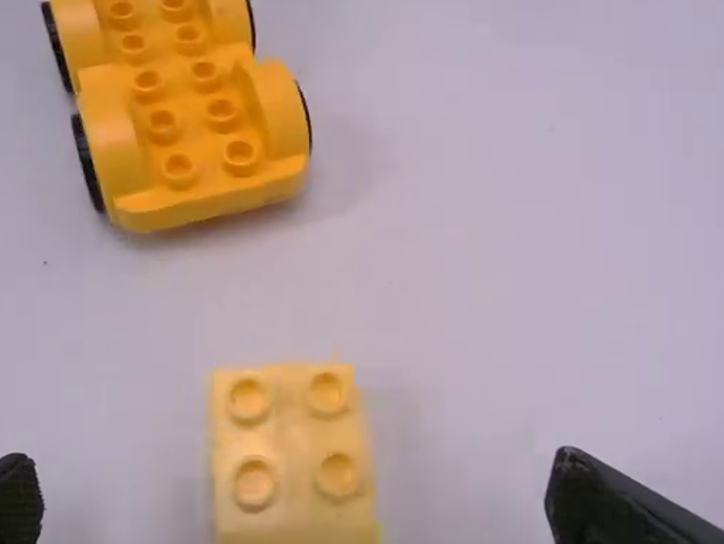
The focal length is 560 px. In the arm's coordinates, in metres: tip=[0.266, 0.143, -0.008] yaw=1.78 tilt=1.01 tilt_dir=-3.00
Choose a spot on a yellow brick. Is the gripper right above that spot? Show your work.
Yellow brick: pixel (294, 486)
Spot straight below the gripper: (287, 492)
Error right in the image ≈ 0.001 m
Error up in the image ≈ 0.001 m
Image right, in the arm's axes = (cos(yaw), sin(yaw)) = (cos(1.78), sin(1.78)) = (-0.208, 0.978)
Image up, in the arm's axes = (-sin(yaw), cos(yaw)) = (-0.978, -0.208)
Move = error right × image right + error up × image up = 0.001 × (-0.208, 0.978) + 0.001 × (-0.978, -0.208) = (-0.001, 0.001) m
Target = tip + move = (0.266, 0.143) + (-0.001, 0.001) = (0.265, 0.144) m
Distance to move = √((-0.001)² + 0.001²) = 0.001 m
Lined up (within 0.02 m)? 0.001 < 0.02, so yes
